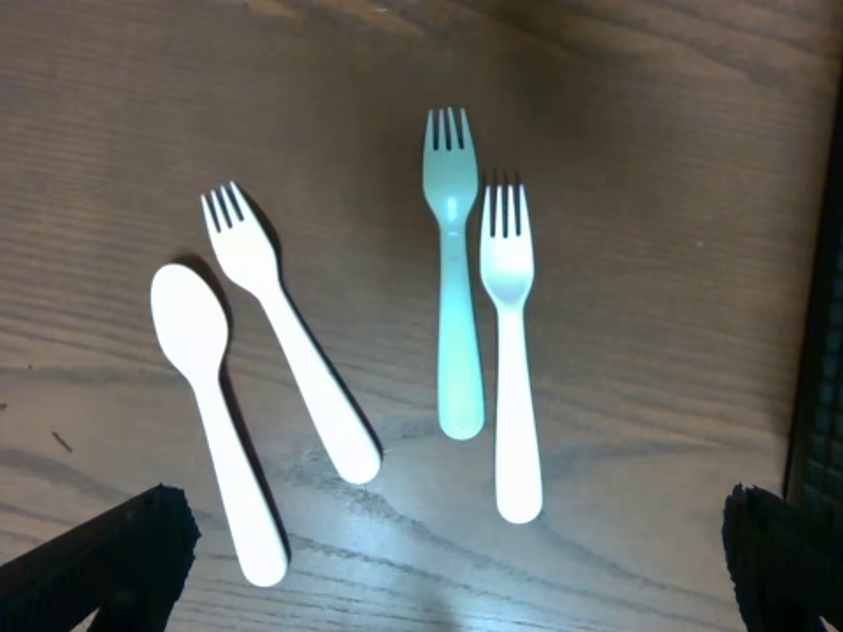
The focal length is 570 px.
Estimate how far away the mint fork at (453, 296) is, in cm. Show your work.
Real size: about 16.0 cm
Edges: (449, 109), (457, 437)
Apparent size = sqrt((457 - 449)^2 + (437 - 109)^2) = 328 px
Distance = focal length * real size / apparent size = 570 * 16.0 / 328 = 27.8 cm
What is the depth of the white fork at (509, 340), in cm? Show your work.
Real size: about 16.4 cm
Edges: (504, 187), (517, 522)
Apparent size = sqrt((517 - 504)^2 + (522 - 187)^2) = 335 px
Distance = focal length * real size / apparent size = 570 * 16.4 / 335 = 27.9 cm
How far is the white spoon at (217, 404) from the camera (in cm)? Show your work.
Real size: about 16.2 cm
Edges: (170, 264), (277, 582)
Apparent size = sqrt((277 - 170)^2 + (582 - 264)^2) = 336 px
Distance = focal length * real size / apparent size = 570 * 16.2 / 336 = 27.5 cm
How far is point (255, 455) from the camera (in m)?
0.279
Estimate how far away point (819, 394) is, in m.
0.262
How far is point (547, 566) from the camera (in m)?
0.282
